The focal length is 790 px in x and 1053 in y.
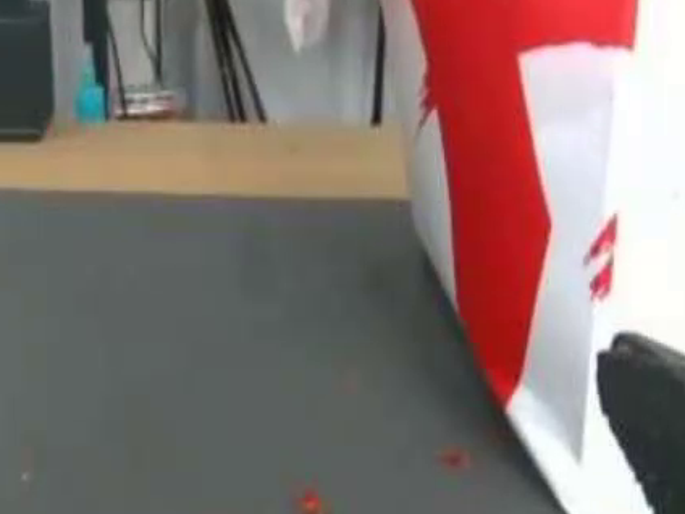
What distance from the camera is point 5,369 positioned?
0.342m

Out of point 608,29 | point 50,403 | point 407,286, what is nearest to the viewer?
point 608,29

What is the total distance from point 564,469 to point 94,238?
0.343m

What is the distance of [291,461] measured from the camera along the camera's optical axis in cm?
29.6

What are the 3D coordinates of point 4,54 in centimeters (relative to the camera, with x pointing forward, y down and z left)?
(71.6, -14.7, 32.2)

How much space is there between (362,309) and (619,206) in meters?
0.193

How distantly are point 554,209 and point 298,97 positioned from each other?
269.4 centimetres

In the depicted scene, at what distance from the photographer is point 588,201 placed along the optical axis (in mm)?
260

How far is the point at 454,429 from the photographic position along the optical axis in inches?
12.82

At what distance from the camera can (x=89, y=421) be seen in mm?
310

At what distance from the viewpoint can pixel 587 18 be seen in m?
0.260

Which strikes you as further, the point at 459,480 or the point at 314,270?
the point at 314,270

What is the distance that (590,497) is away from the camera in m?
0.265

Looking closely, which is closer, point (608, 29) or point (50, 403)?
point (608, 29)

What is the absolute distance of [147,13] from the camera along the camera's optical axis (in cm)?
185.9

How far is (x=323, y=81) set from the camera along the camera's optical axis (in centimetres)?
291.6

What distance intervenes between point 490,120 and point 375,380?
4.30 inches

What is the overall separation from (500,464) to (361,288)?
169 millimetres

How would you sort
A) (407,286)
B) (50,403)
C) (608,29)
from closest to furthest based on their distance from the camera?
(608,29)
(50,403)
(407,286)

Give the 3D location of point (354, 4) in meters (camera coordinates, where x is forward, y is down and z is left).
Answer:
(2.804, -0.648, -0.028)

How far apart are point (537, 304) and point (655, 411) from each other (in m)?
0.166

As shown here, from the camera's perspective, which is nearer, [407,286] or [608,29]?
[608,29]

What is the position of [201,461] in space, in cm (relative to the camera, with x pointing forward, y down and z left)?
(29.2, 5.9, 5.4)
